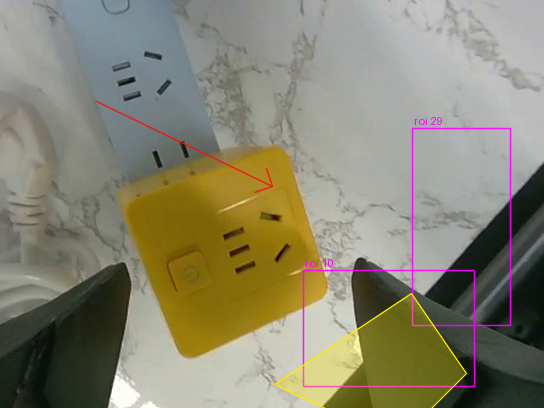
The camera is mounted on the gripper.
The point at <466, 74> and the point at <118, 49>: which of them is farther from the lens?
The point at <466, 74>
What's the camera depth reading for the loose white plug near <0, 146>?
About 18.2 cm
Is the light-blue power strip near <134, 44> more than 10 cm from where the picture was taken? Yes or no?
Yes
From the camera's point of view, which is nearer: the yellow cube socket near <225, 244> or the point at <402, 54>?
The yellow cube socket near <225, 244>
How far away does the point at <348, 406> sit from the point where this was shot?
About 29.5 cm
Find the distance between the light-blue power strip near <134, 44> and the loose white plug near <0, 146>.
About 6.8 cm
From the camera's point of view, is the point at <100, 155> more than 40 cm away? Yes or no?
No
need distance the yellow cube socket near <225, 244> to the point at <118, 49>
About 9.9 cm
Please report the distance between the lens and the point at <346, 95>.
About 26.6 cm
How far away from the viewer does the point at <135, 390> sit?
About 24.0 cm
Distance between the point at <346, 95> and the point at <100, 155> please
About 13.4 cm
